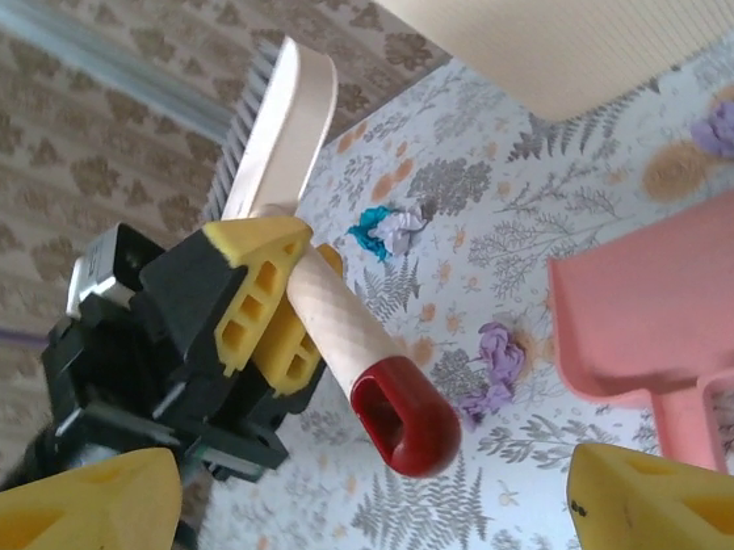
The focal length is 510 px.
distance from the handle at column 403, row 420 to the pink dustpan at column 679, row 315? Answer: 25.0 cm
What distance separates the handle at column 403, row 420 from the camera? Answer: 13.8 cm
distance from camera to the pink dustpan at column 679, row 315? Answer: 31.0 cm
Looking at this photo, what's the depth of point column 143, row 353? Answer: 18.9 cm
